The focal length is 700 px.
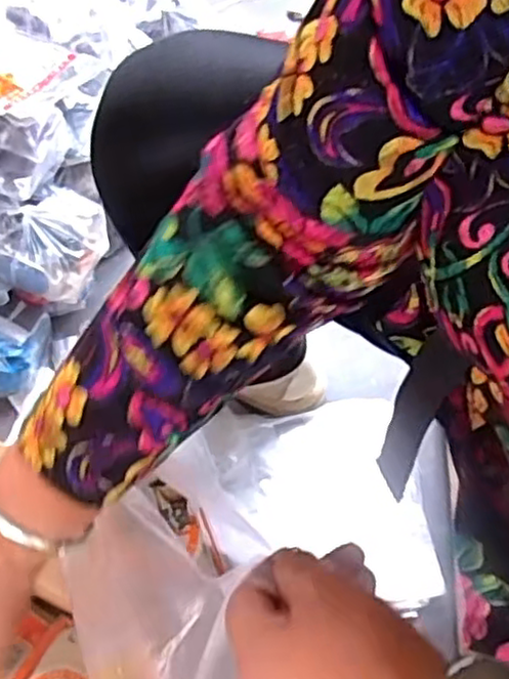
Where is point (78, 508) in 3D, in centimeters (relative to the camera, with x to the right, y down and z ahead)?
(-8.8, 8.2, 34.7)

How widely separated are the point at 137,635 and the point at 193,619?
95 mm

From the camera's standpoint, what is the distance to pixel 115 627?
468mm

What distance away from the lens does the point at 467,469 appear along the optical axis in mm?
369

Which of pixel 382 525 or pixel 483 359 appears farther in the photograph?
pixel 382 525

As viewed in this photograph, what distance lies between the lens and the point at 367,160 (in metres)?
0.261

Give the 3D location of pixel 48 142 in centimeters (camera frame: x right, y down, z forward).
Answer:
(-22.6, -21.6, 73.6)

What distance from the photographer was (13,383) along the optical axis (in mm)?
755

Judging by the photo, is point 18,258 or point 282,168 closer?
point 282,168

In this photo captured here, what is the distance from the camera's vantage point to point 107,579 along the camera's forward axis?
1.580 feet

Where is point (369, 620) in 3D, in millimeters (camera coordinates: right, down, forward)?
(41, 102, 275)

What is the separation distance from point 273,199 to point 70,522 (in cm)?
18.6

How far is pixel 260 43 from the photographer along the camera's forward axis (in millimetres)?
404

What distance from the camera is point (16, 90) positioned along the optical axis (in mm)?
652

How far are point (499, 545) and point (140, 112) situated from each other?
299mm

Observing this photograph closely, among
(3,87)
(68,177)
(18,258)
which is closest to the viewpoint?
(3,87)

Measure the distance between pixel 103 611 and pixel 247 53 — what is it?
367 mm

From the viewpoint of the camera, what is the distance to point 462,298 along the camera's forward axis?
0.856ft

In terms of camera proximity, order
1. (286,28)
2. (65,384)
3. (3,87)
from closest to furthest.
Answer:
(65,384) < (3,87) < (286,28)

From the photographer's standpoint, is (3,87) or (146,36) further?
(146,36)

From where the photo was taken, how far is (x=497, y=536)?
369mm

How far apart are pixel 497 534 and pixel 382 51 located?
247 millimetres

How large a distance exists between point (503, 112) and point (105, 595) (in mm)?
394
